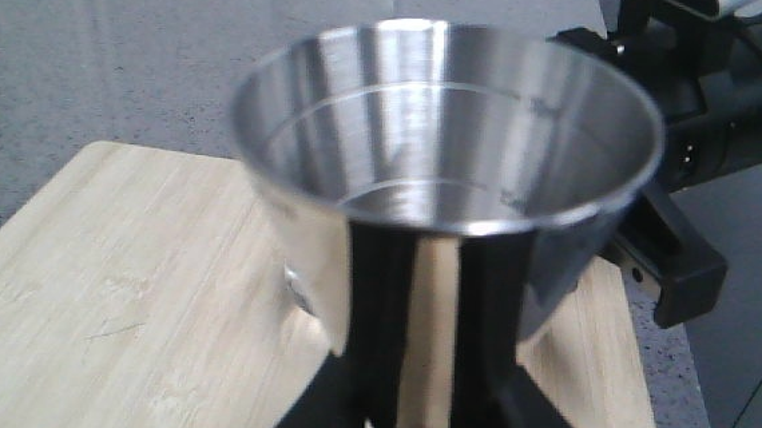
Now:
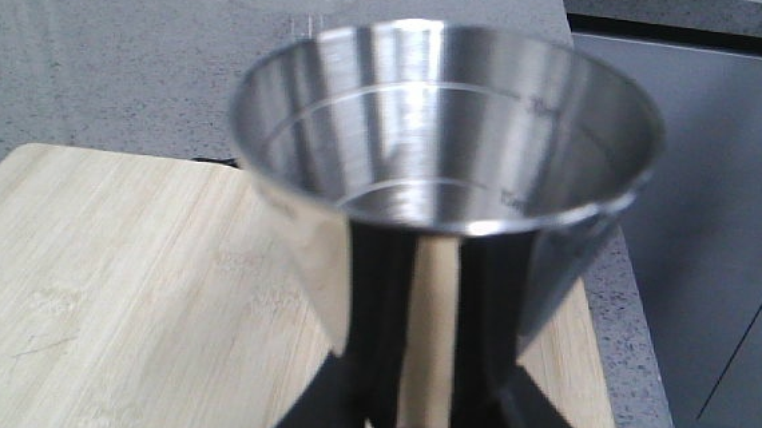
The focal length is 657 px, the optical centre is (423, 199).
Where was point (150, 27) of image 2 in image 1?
[206, 35]
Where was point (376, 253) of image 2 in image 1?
on the gripper
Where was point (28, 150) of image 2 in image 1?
[97, 147]
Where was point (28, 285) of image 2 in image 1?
[101, 273]
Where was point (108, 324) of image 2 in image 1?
[175, 311]
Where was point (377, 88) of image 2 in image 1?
moved
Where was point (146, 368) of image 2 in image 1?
[210, 354]
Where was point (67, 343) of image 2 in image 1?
[137, 327]
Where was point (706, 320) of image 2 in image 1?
[738, 342]
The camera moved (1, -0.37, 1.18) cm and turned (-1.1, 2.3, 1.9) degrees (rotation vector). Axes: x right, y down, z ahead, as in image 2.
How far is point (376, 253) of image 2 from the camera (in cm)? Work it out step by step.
In image 1: it moves with the camera, so can't triangulate
Depth by eye: about 5.9 cm
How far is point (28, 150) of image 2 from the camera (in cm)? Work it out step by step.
In image 1: (97, 147)
Lens distortion: small
Corrected for the turn = (97, 147) rotated by (1.1, -2.3, -1.9) degrees = (61, 145)
Disparity in x = 61 - 28 = 33 px
Pixels from centre = 61 - 423 = -362 px
Depth = (focal length * move right - pixels from centre * move ahead) / disparity = (657 * 1 - (-362) * 1.18) / 33 = (657 - (-427.16)) / 33 = 1084.16 / 33 = 32.9 cm
